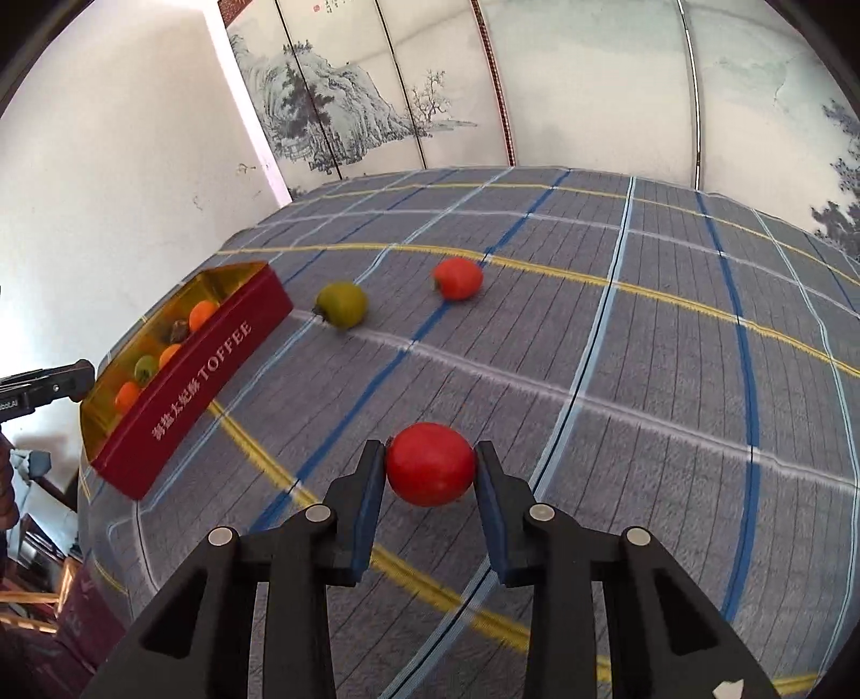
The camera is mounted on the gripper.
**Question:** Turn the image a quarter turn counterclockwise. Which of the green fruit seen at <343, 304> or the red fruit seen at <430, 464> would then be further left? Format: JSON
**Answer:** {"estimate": "the green fruit"}

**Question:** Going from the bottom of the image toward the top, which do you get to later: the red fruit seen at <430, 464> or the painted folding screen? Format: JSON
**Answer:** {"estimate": "the painted folding screen"}

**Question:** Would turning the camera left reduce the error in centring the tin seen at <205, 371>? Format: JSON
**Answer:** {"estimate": "yes"}

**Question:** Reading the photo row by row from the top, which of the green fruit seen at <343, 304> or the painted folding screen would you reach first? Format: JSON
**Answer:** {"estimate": "the painted folding screen"}

